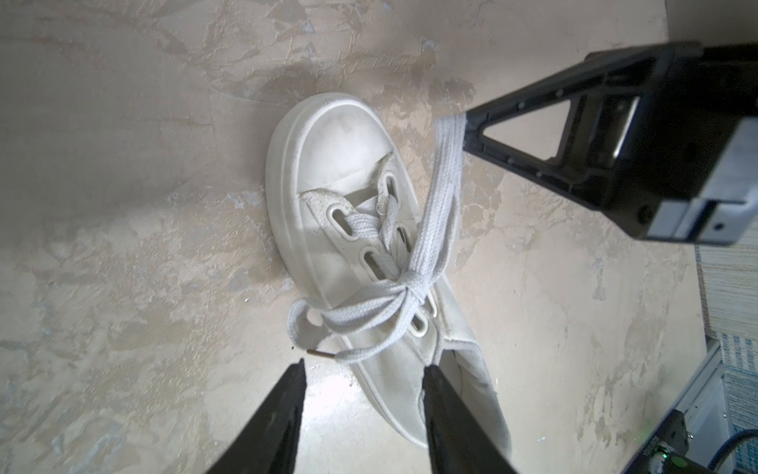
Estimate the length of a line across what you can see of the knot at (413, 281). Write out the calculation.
True size: about 1.6 cm
Edge pixels: (404, 272), (426, 294)
Apparent size = sqrt((426 - 404)^2 + (294 - 272)^2) = 31 px
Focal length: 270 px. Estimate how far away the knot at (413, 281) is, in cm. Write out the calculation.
Distance = focal length * true size / apparent size = 270 * 1.6 / 31 = 13.9 cm
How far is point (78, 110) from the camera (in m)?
0.148
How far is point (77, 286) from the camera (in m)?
0.148
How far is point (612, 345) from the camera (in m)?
0.368
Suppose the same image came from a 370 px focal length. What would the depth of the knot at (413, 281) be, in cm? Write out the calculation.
Distance = focal length * true size / apparent size = 370 * 1.6 / 31 = 19.1 cm
